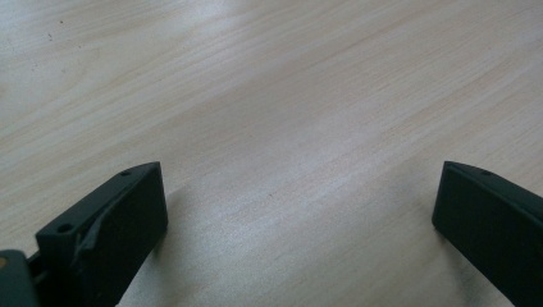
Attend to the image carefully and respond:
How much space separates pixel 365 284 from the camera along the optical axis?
3.80 inches

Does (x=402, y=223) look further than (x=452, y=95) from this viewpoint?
No

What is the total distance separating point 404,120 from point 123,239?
4.57 inches

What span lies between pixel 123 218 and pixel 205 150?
55 millimetres

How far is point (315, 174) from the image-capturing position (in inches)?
4.48

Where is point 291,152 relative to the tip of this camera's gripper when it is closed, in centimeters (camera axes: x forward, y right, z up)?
(0.4, -0.1, 0.8)

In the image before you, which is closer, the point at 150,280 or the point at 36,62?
the point at 150,280

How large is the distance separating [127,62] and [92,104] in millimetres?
27

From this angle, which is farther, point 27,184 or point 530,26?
point 530,26

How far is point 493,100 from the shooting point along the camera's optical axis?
128 mm

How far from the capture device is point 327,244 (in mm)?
102

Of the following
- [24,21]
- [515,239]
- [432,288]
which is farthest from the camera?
[24,21]

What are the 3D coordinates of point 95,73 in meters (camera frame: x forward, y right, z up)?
(0.137, -0.087, 0.040)

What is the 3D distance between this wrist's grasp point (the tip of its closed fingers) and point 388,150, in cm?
4.1

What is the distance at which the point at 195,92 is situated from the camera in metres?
0.13

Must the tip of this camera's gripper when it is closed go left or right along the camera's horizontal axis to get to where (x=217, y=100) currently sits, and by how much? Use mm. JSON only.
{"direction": "left", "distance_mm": 35}

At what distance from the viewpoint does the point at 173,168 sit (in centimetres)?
11.6

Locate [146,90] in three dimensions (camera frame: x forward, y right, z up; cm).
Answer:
(13.2, -6.0, 3.0)

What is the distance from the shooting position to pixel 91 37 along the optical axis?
0.15 m

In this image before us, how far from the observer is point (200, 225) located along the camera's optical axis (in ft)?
0.35

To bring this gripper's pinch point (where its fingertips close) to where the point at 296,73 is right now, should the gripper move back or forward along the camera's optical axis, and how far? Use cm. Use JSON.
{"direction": "forward", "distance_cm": 2.1}

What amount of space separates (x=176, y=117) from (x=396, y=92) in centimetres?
10.2

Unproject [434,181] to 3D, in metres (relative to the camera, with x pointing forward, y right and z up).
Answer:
(0.112, 0.066, -0.011)

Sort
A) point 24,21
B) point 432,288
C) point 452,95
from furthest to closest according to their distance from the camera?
1. point 24,21
2. point 452,95
3. point 432,288

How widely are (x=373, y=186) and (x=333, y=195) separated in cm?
1.7

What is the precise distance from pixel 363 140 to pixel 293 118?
32mm

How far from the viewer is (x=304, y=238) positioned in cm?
10.3
